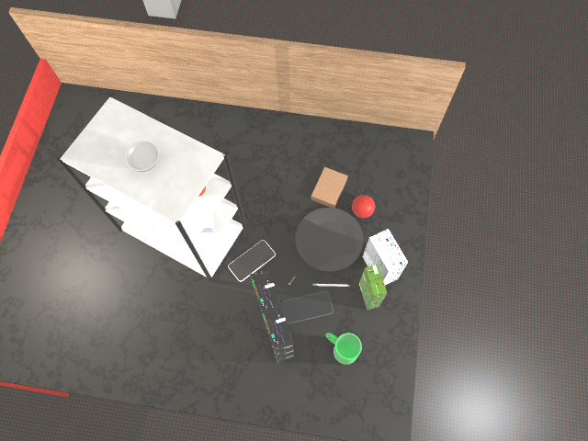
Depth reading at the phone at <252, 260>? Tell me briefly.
Maybe 1.69 m.
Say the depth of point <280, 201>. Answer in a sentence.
That's 1.78 m.
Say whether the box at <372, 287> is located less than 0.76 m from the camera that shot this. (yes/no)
No.
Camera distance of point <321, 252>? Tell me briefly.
1.70 m or so.
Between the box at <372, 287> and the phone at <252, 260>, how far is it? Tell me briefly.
Around 0.41 m, point to point.
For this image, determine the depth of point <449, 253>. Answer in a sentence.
It's roughly 2.61 m from the lens.
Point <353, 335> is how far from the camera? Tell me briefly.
Looks like 1.51 m.
